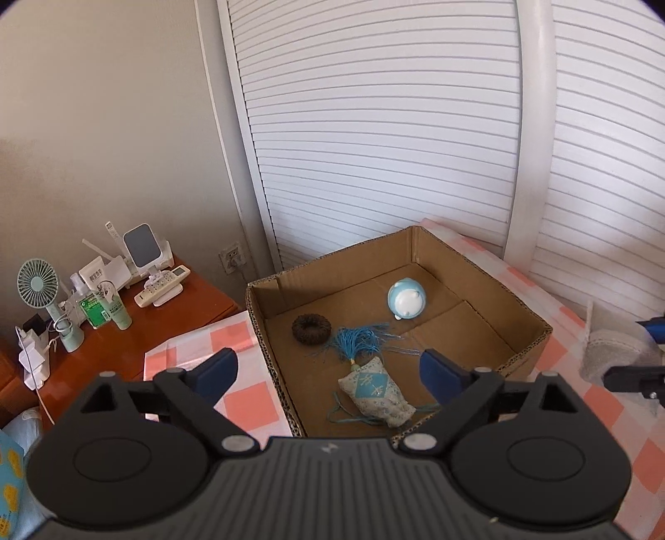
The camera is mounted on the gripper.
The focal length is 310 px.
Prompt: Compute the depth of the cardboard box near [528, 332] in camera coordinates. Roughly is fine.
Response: Roughly 0.27 metres

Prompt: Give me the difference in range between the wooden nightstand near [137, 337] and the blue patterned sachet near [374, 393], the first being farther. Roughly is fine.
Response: Roughly 0.23 metres

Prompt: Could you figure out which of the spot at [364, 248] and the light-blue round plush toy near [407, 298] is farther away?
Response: The spot at [364, 248]

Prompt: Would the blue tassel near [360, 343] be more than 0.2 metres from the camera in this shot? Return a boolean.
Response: True

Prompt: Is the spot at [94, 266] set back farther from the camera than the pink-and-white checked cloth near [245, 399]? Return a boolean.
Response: True

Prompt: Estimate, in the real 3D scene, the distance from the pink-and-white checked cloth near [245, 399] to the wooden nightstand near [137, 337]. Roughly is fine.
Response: Roughly 0.33 metres

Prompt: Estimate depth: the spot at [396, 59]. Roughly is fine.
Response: Roughly 0.43 metres

